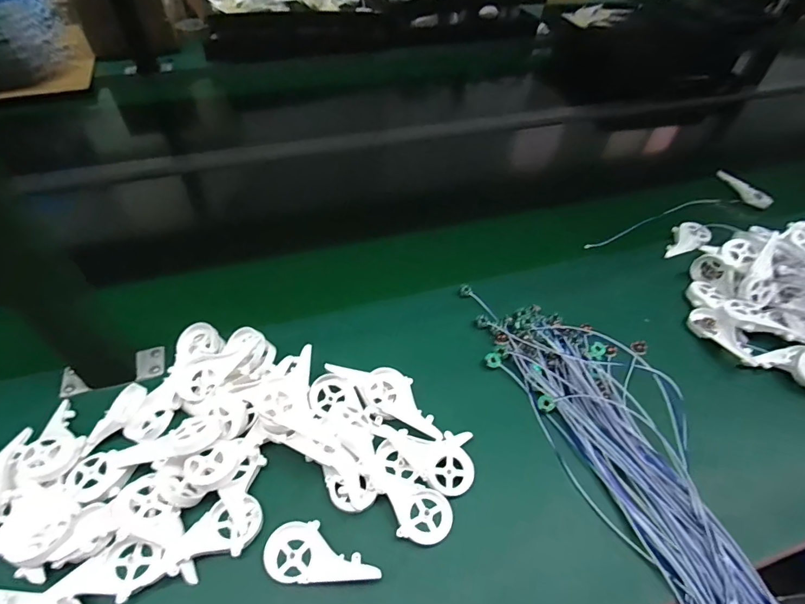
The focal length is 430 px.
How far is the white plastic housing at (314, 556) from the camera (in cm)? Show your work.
Opposite edges: (266, 573), (378, 567)
True span ≈ 9.1 cm
Span in the image = √((378 - 266)² + (573 - 567)²) = 112 px
Distance = focal length × true span / span in the image = 430 × 9.1 / 112 = 34.9 cm
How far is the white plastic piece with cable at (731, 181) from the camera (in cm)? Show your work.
Opposite edges: (583, 246), (774, 202)
True span ≈ 32.0 cm
Span in the image = √((774 - 583)² + (246 - 202)²) = 196 px
Distance = focal length × true span / span in the image = 430 × 32.0 / 196 = 70.2 cm
